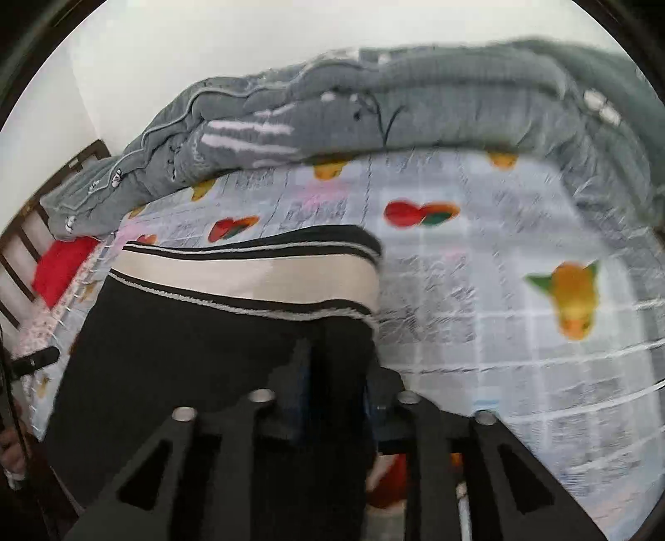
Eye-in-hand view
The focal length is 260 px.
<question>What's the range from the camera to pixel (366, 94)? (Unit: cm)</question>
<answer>25.7</answer>
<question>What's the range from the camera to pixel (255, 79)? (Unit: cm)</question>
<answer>34.6</answer>
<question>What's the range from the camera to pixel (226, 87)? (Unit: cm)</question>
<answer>32.1</answer>
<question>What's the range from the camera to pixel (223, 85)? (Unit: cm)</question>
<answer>32.1</answer>
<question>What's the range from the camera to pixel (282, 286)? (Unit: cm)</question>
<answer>13.6</answer>
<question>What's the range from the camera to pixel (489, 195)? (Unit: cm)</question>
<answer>24.8</answer>
